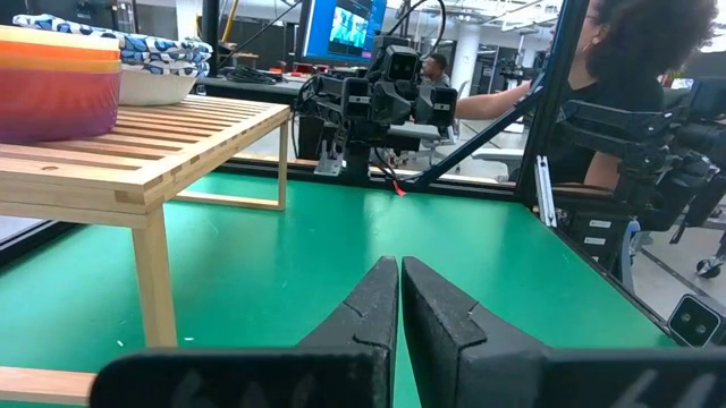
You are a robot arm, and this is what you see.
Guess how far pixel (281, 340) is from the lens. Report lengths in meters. 0.351
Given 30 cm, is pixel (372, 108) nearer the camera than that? No
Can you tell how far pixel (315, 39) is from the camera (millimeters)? 983
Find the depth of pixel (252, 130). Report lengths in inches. 14.9
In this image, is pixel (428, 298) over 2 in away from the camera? Yes
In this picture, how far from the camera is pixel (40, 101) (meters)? 0.234
